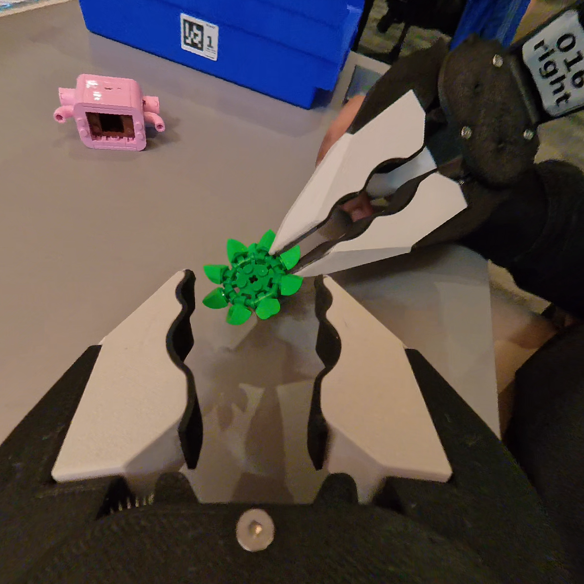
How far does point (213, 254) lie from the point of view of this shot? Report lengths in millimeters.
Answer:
222 mm.
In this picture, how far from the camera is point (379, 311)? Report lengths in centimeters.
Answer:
23.2 cm.
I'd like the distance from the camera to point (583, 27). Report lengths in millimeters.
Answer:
153 mm.
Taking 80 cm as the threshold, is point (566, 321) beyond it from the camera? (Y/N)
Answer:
N.
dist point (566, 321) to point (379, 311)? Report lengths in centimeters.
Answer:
22.3 cm.
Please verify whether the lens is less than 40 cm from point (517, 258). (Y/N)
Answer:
Y.
